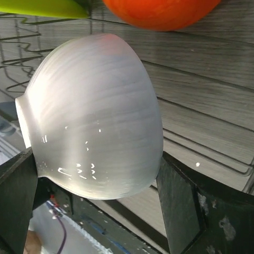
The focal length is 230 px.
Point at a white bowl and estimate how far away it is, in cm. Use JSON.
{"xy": [93, 111], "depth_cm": 11.3}
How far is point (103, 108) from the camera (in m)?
0.11
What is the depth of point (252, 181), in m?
0.21
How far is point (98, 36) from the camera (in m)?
0.13
